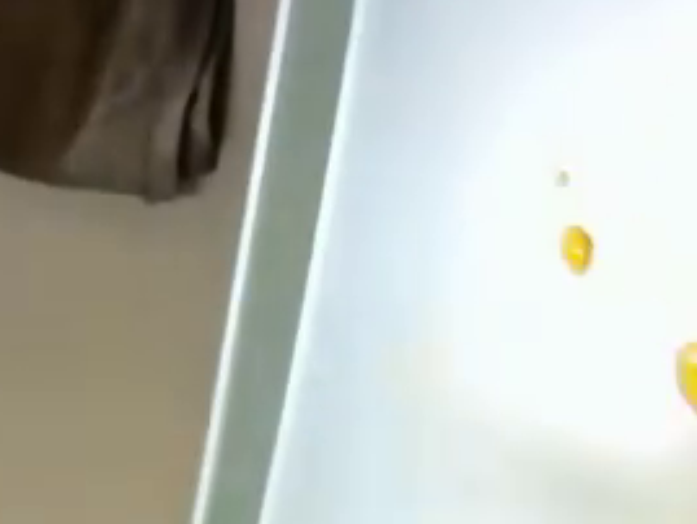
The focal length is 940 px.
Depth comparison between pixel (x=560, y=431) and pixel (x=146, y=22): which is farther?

Pixel (x=146, y=22).

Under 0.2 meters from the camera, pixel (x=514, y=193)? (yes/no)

No.

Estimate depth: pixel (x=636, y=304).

Approx. 0.295 meters.

